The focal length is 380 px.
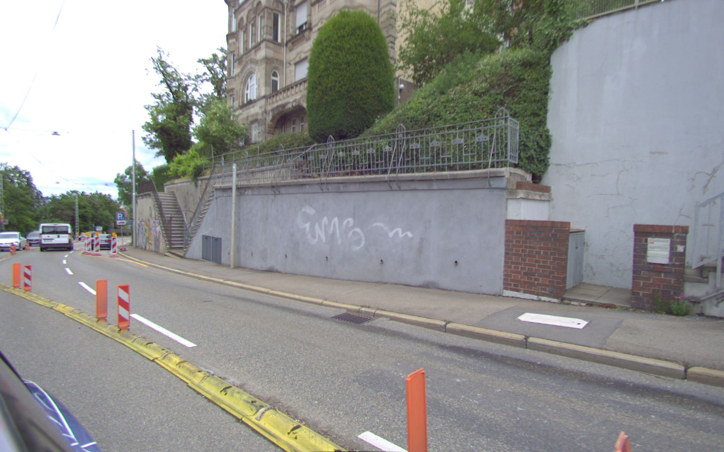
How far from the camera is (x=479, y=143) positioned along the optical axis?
26.2 feet

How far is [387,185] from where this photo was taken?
903cm

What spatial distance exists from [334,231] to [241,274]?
405 centimetres

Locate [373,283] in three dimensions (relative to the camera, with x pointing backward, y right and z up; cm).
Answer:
(-929, 42, -142)

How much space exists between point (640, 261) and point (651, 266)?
0.16m

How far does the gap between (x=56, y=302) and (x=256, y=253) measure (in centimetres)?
617

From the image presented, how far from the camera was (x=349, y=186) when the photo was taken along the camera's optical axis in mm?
9835

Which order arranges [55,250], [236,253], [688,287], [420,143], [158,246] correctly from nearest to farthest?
[688,287] → [420,143] → [236,253] → [158,246] → [55,250]

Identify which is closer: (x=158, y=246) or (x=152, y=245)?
(x=158, y=246)

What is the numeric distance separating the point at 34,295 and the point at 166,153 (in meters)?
34.4

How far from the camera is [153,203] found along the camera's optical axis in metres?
25.4

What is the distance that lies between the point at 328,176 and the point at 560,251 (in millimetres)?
7386

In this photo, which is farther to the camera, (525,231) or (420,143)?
(420,143)

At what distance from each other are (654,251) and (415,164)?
4.87 meters

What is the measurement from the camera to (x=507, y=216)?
724cm

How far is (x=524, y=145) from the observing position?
788 centimetres

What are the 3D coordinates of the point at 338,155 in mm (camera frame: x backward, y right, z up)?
(-11345, -543, 2024)

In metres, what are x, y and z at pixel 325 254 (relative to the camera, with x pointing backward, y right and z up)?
(-10.64, -0.87, -0.82)

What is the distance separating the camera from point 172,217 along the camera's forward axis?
978 inches

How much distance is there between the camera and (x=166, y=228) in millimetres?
23721

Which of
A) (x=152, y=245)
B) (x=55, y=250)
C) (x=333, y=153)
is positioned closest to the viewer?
(x=333, y=153)

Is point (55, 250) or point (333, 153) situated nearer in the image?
point (333, 153)

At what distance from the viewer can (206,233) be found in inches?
662
